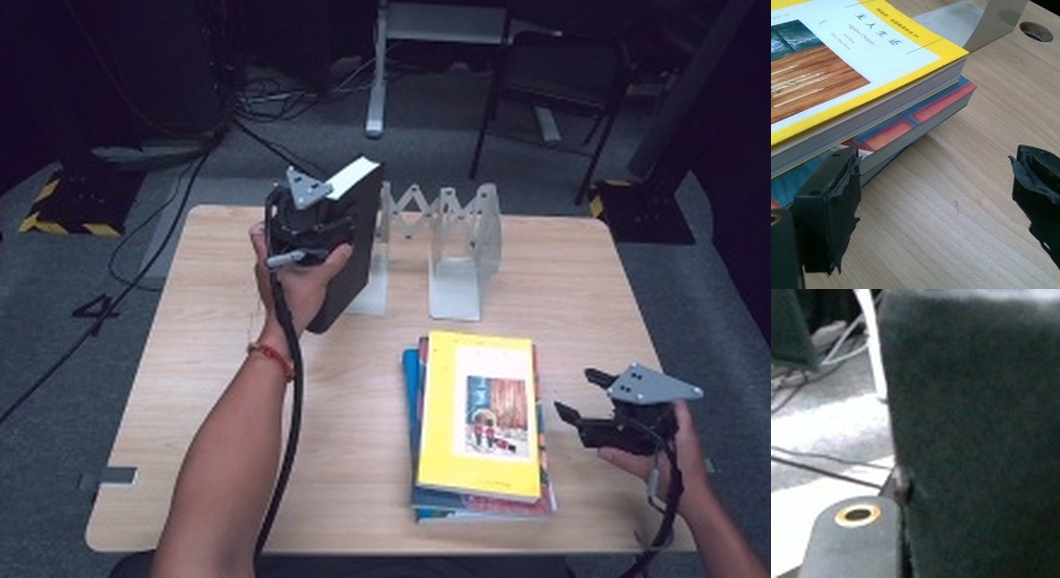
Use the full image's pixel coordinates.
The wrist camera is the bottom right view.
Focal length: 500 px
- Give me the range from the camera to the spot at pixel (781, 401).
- 179cm
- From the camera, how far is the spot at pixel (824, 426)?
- 164cm
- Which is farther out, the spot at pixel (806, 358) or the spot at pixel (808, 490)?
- The spot at pixel (806, 358)
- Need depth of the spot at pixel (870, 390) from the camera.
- 177cm
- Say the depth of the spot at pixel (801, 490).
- 143cm
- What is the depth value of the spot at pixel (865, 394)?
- 175cm
